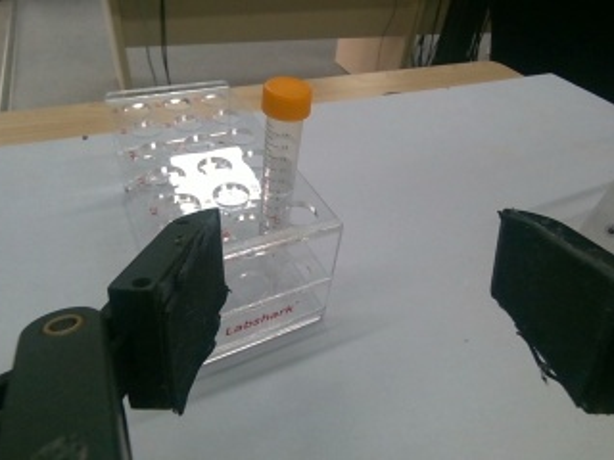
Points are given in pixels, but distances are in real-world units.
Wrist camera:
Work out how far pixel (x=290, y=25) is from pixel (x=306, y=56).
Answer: 34.3 inches
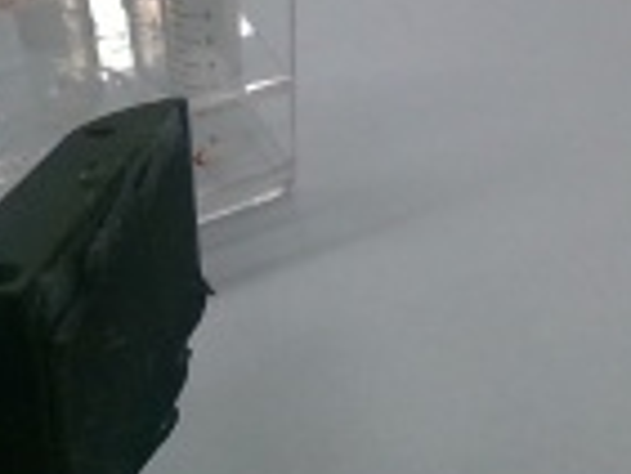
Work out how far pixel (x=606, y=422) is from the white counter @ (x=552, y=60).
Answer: 4.4 inches
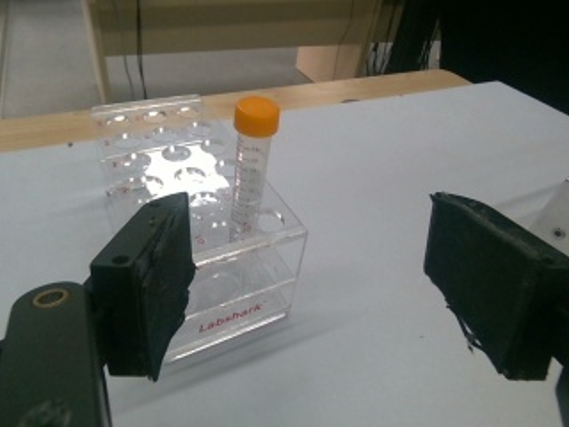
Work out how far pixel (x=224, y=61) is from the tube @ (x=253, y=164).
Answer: 92.3 inches
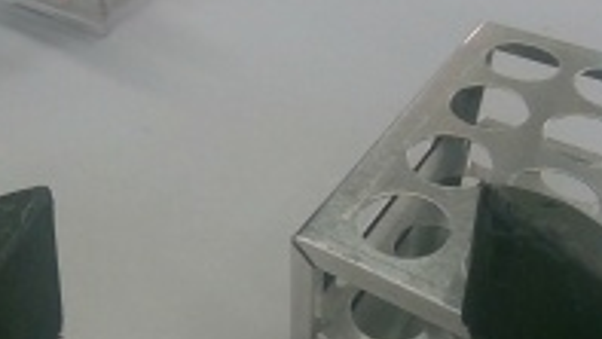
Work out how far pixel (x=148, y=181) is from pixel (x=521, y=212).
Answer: 7.3 inches
